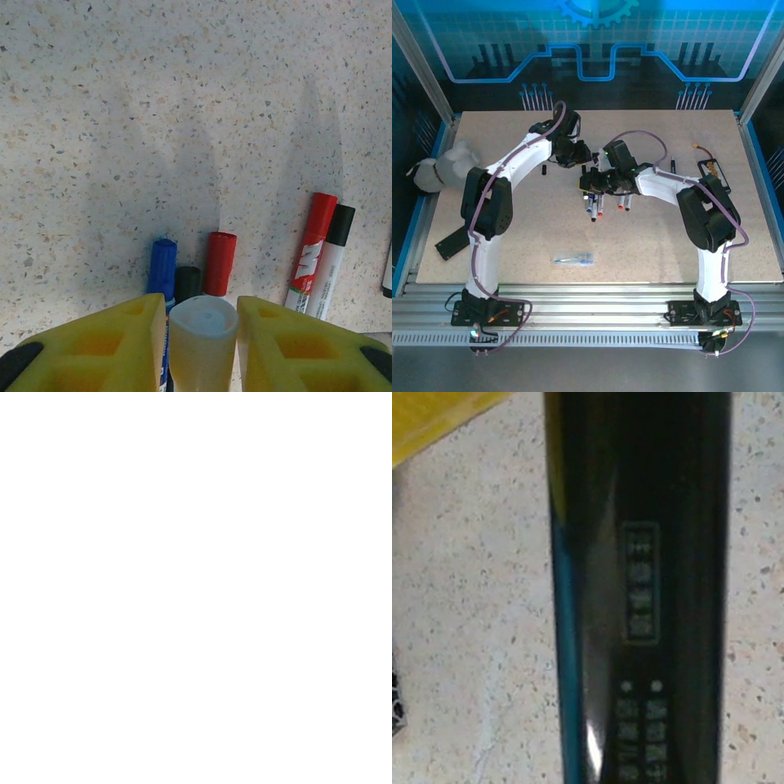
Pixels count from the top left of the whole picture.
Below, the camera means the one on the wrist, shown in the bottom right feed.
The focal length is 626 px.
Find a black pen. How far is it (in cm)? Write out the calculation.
Pixel: (638, 652)
Edge pixels: (557, 632), (724, 637)
Size in pixels = √((724 − 557)² + (637 − 632)²) = 167 px
Real size ≈ 1.5 cm
Distance = focal length × real size / size in pixels = 626 × 1.5 / 167 = 5.6 cm
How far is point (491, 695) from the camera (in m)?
0.30
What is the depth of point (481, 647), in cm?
30.7
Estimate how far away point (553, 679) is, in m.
0.26
